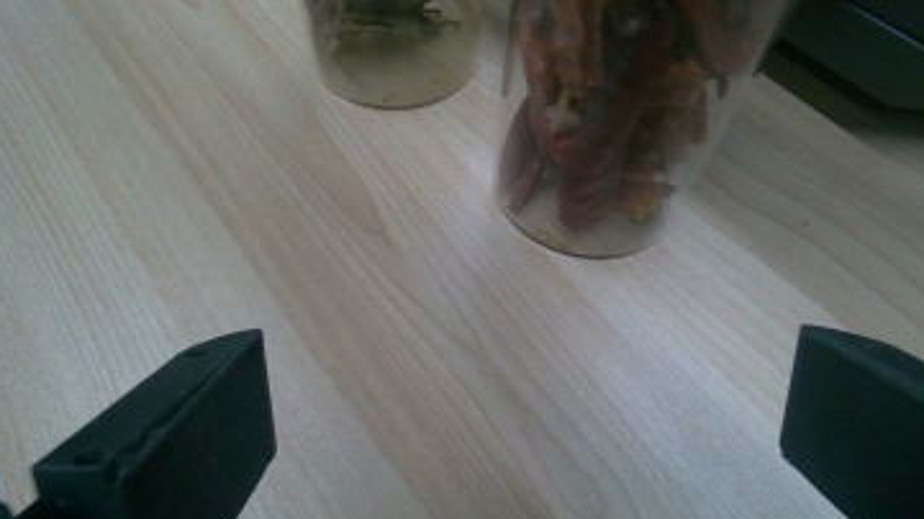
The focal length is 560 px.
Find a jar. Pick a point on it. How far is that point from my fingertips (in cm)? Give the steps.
Where the fingertips would meet: pixel (517, 351), depth ≈ 11.2 cm
Jar: pixel (396, 44), depth ≈ 18.6 cm
Ahead = object depth - fingertip depth = 18.6 - 11.2 = 7.4 cm
Right of the fingertips ≈ -3.4 cm
Down from the fingertips ≈ -9.7 cm
Total distance = √(ahead² + right² + down²) = √(7.4² + (-3.4)² + (-9.7)²) = 12.7 cm
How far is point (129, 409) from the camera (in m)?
0.064
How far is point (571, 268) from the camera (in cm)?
17.6
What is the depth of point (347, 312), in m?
0.166
